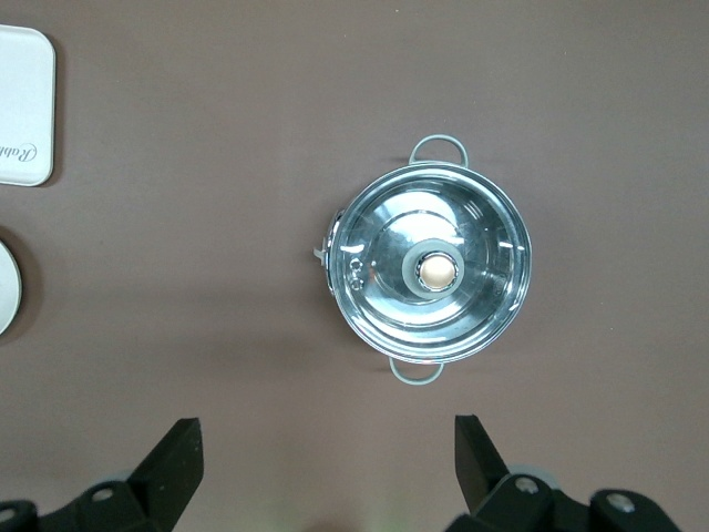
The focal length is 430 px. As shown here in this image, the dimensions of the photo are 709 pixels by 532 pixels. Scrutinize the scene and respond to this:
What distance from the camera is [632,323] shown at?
25.48 inches

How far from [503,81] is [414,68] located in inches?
5.05

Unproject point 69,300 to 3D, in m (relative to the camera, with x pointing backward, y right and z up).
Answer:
(-0.651, -0.442, -0.051)

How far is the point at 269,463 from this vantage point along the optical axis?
679 mm

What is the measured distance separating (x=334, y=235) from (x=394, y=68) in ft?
0.875

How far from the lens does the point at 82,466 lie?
2.238 ft

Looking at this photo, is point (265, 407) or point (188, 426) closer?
point (188, 426)

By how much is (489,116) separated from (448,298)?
0.886ft

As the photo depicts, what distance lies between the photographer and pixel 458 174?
51.2 cm

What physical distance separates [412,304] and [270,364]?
0.242m

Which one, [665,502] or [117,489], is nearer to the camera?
[117,489]

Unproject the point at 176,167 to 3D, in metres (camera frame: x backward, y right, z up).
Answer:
(-0.627, -0.265, 0.147)

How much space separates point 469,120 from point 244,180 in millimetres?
338

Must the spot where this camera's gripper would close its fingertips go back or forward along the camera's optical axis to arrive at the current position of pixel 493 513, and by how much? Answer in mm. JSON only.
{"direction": "back", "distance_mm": 71}

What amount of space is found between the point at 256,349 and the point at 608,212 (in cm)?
56.6

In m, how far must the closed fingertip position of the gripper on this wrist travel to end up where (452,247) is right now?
0.343

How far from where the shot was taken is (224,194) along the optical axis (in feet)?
2.069

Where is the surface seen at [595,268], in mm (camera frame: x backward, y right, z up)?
(-638, 357, -1)

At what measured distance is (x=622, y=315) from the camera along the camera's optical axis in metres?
0.646

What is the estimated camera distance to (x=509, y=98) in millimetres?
611

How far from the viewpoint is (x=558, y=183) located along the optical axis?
2.049 ft

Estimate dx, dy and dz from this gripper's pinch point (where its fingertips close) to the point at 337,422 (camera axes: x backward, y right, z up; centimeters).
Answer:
(-50.6, -2.1, -18.3)

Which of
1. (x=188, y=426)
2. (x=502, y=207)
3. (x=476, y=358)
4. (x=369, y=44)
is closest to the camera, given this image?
(x=188, y=426)

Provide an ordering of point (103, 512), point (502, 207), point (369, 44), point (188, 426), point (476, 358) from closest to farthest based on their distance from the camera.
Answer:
point (103, 512) < point (188, 426) < point (502, 207) < point (369, 44) < point (476, 358)

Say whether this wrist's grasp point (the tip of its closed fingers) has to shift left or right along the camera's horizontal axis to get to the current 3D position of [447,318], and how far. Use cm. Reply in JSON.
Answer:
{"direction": "right", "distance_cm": 13.2}

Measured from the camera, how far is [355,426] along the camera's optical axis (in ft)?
2.201
